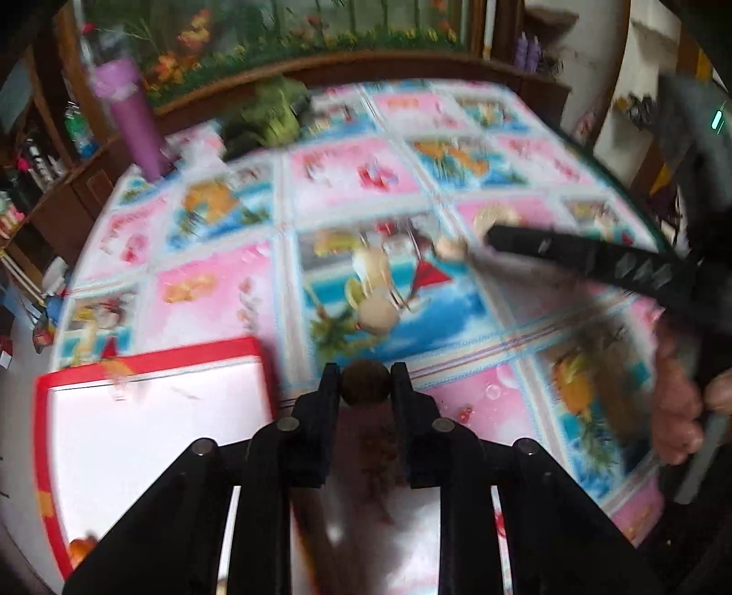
(1) How far does the camera sit from the spot at (351, 126)? Use a full sentence.
Solution: The z-distance from the camera to the spot at (351, 126) is 34.2cm.
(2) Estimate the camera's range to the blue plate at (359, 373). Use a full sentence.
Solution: I can't see the blue plate here.
